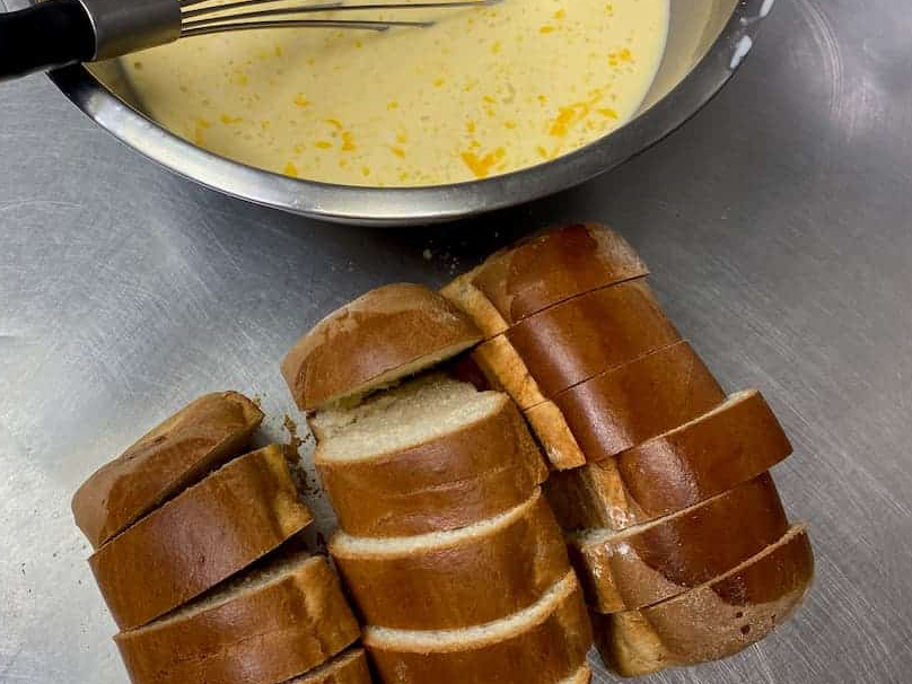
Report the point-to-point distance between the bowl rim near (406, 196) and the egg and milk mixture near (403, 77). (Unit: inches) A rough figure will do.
6 inches
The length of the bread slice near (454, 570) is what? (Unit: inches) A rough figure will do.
4 inches
